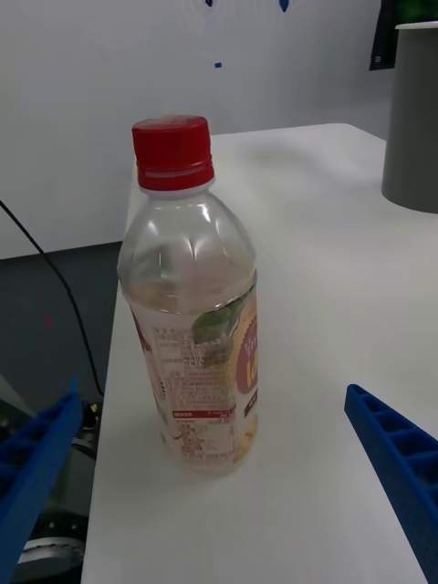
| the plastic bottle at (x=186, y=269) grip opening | 0.062 metres. |
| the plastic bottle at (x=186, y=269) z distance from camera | 0.149 metres. |
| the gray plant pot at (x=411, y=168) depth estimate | 0.521 metres. |
